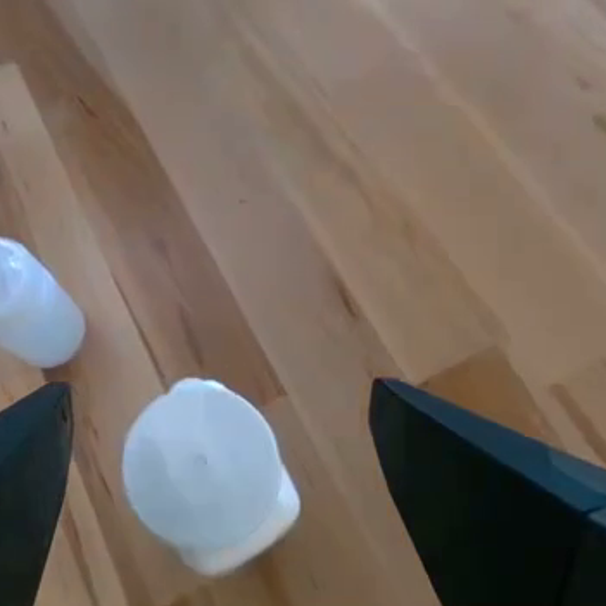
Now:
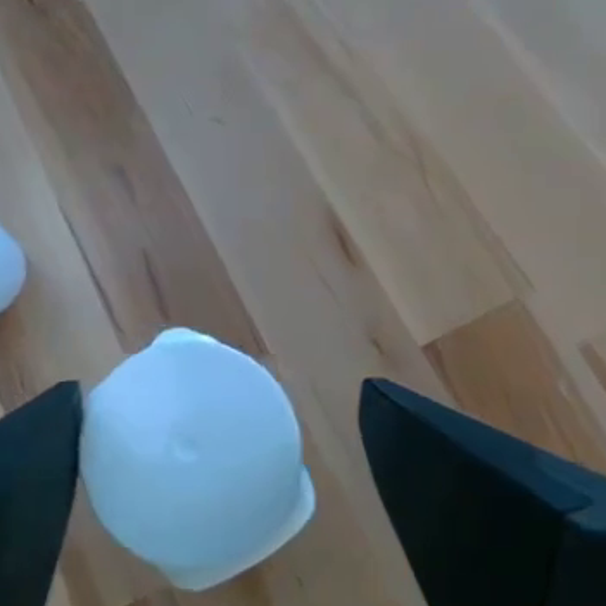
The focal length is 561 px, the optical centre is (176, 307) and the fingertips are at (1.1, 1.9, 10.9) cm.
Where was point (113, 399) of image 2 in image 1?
[145, 430]
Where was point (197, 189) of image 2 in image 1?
[224, 258]
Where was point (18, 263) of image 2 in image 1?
[79, 322]
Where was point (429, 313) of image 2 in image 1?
[419, 357]
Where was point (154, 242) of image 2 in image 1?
[190, 305]
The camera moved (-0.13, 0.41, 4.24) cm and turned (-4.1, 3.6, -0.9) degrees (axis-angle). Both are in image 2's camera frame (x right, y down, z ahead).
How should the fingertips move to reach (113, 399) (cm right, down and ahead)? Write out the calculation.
In image 1: (145, 430)
Lens distortion: too large to triangulate
Depth by eye ≈ 9.8 cm
Right of the camera = (x − centre x) × depth / focal length = (113 − 176) × 9.8 / 561 = -1.1 cm
Down from the camera = (y − centre y) × depth / focal length = (399 − 307) × 9.8 / 561 = 1.6 cm
From the fingertips = (right, down, depth) − fingertips = (-1.1, 1.6, 9.8) − (1.1, 1.9, 10.9) = (-2.2, -0.3, -1.1) cm
Would the fingertips close on that exact spot? maybe
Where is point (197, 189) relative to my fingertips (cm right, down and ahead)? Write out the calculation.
In image 1: (224, 258)
Lens distortion: small
Without the rotation = (224, 258) rotated by (4.1, -3.6, 0.9) degrees = (190, 218)
Disparity in y = 218 − 189 = 29 px
Pixels from centre = 218 − 307 = -89 px
Depth = (focal length × move down − pixels from centre × move ahead) / disparity = (561 × 0.41 − (-89) × 4.24) / 29 = (230.01 − (-377.36)) / 29 = 607.37 / 29 = 20.9 cm
Right of the camera = (x − centre x) × depth / focal length = (197 − 176) × 20.9 / 561 = 0.8 cm
Down from the camera = (y − centre y) × depth / focal length = (189 − 307) × 20.9 / 561 = -4.4 cm
From the fingertips = (right, down, depth) − fingertips = (0.8, -4.4, 20.9) − (1.1, 1.9, 10.9) = (-0.3, -6.3, 10.0) cm
Would the fingertips close on that exact spot? no
